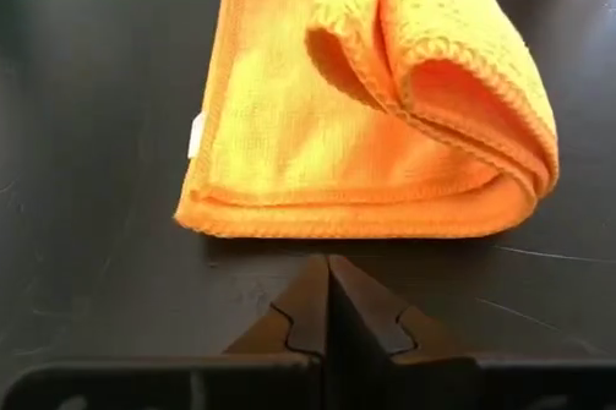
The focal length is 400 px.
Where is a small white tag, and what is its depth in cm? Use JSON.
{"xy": [196, 131], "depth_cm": 14.7}
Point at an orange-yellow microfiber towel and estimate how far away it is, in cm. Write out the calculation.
Location: (379, 137)
Endpoints: (203, 110), (550, 110)
Size in the image = 550 − 203 = 347 px
Physical size ≈ 11.0 cm
Depth = focal length × physical size ÷ size in the image = 400 × 11.0 ÷ 347 = 12.7 cm
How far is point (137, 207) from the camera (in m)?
0.14
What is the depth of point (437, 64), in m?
0.08
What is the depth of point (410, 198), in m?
0.12
